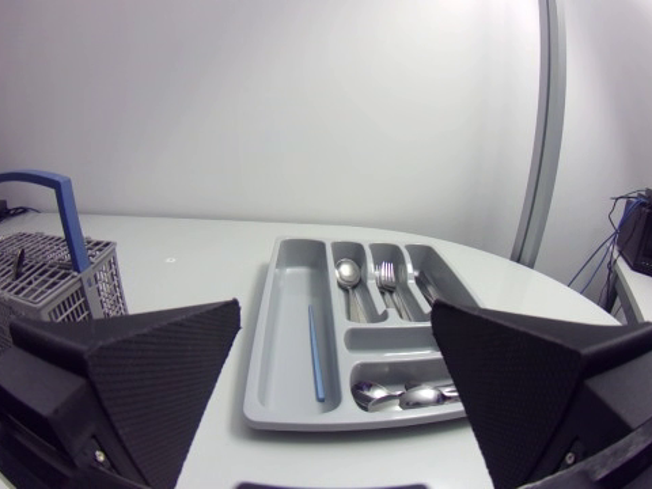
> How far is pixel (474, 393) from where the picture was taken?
70 millimetres
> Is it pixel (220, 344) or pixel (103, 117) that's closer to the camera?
pixel (220, 344)
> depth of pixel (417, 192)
816 millimetres
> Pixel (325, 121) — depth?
728 millimetres
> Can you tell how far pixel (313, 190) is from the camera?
794 millimetres
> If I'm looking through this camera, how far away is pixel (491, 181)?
817 millimetres
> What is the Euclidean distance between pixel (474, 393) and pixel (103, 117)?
981 millimetres
